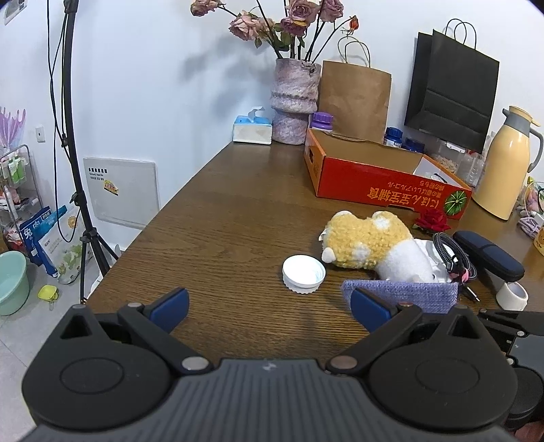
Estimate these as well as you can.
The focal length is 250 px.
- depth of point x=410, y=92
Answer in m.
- Around 0.623 m
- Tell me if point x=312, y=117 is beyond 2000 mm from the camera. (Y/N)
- N
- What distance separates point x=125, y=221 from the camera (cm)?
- Around 106.2 cm
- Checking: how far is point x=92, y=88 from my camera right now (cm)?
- Around 73.8 cm
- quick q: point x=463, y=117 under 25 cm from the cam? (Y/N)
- N
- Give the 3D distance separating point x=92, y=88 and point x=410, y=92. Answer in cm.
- Around 118.4 cm
